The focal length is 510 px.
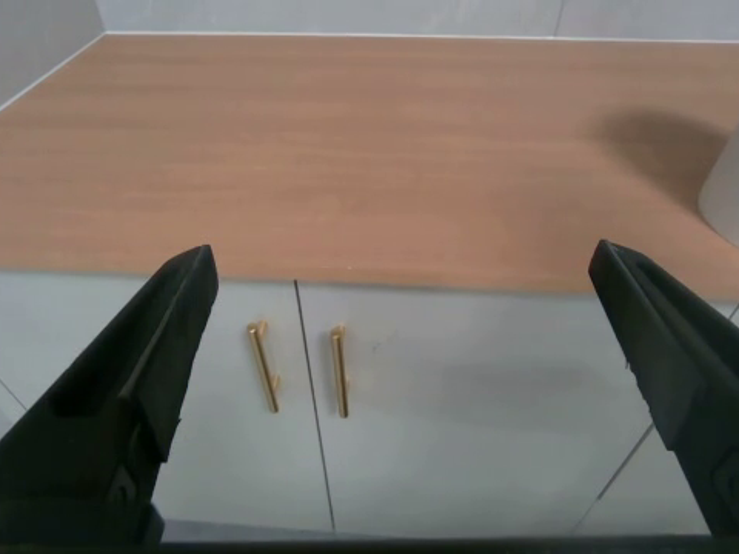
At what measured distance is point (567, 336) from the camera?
19.74 inches

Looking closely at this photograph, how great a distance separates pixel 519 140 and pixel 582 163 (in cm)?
8.3

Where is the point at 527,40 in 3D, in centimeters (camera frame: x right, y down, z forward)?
(28.2, -42.2, 89.9)

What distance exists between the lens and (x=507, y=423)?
2.080 ft

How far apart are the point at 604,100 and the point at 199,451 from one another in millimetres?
807

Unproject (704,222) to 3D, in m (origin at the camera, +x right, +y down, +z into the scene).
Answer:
(0.340, -0.055, 0.507)

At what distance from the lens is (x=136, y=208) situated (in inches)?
19.97

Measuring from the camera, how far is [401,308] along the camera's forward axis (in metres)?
0.487

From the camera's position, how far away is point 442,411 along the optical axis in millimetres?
624

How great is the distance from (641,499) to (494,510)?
9.16 inches

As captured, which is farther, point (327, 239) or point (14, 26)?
point (14, 26)

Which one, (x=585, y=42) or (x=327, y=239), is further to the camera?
(x=585, y=42)

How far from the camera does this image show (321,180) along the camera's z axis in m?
0.552

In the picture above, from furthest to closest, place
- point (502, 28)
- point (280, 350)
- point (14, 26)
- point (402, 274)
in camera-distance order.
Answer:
point (502, 28)
point (14, 26)
point (280, 350)
point (402, 274)

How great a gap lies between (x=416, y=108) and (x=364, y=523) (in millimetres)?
762

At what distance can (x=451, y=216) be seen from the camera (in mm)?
507

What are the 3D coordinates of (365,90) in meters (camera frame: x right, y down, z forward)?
(-0.006, -0.276, 0.746)

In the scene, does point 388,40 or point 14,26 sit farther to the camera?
point 388,40

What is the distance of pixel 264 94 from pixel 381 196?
1.026 feet

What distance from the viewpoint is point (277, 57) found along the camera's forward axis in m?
0.844

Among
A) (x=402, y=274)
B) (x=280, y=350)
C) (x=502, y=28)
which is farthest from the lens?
(x=502, y=28)

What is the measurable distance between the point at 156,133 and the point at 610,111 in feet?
2.034

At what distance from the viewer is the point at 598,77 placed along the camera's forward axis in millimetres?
809
